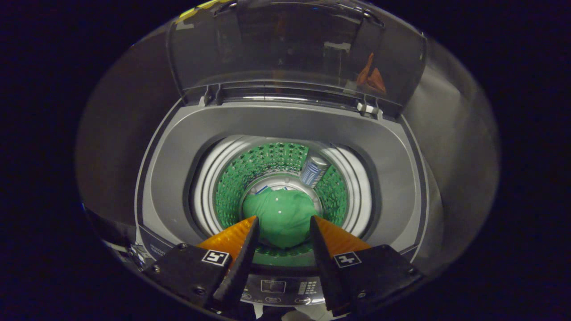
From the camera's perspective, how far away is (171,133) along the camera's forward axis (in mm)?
153

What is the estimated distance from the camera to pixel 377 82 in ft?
0.46

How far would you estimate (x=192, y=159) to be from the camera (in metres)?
0.20

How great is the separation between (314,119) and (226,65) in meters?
0.16

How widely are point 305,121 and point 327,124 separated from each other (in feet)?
0.10

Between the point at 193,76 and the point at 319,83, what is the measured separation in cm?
19.9

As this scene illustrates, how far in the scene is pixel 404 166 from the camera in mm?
140

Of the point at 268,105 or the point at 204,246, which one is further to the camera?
the point at 268,105

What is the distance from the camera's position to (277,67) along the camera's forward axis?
0.15 metres

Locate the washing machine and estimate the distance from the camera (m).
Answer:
[178, 169], 0.170 m

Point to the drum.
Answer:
[232,187]

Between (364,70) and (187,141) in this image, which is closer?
(364,70)

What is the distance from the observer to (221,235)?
0.313 feet

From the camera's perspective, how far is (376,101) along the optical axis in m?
0.16

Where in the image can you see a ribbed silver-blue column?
[314,170]

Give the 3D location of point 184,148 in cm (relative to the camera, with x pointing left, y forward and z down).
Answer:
(17.0, 18.6, -2.7)

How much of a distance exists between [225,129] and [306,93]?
0.442 feet

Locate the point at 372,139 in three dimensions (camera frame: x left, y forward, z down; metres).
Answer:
(-0.119, 0.180, -0.038)

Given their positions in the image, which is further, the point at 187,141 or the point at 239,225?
the point at 187,141

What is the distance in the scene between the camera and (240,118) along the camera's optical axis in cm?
18.3
